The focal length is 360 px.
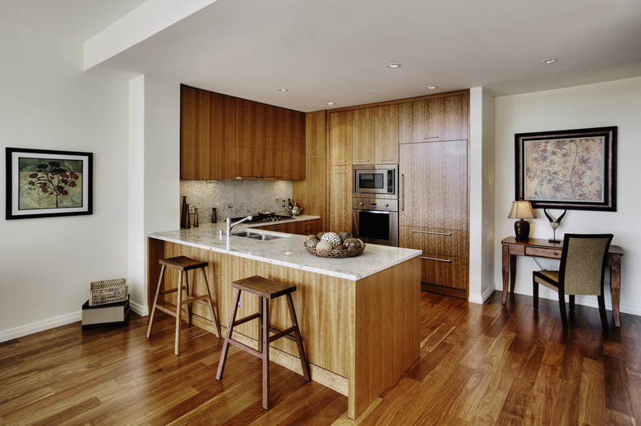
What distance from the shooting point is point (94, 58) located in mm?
3393

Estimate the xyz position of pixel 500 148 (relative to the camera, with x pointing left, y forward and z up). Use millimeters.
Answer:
(-2310, 4672, 832)

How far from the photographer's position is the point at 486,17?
8.06ft

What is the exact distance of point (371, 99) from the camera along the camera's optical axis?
475 cm

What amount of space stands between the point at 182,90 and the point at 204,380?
9.96ft

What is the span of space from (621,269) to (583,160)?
127cm

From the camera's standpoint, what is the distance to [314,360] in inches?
100

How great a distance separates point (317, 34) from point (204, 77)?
1616mm

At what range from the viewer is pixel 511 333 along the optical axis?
3.38 metres

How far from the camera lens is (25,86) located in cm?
321

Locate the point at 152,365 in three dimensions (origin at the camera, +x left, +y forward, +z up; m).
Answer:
(1.26, 2.74, -1.15)

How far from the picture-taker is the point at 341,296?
7.72 ft

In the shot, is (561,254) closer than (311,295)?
No

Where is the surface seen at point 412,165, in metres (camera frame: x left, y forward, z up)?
(-1.18, 4.70, 0.61)

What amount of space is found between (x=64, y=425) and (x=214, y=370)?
907mm

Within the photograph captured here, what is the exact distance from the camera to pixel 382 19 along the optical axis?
2475mm

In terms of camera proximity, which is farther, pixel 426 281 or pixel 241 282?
pixel 426 281

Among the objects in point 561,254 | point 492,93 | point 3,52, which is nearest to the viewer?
point 3,52

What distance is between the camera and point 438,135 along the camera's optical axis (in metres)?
4.48

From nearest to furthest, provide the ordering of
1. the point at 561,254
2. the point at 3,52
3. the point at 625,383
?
the point at 625,383
the point at 3,52
the point at 561,254

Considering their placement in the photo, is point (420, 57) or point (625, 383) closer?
point (625, 383)

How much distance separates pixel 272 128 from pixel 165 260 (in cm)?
261

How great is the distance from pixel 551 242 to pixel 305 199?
334cm
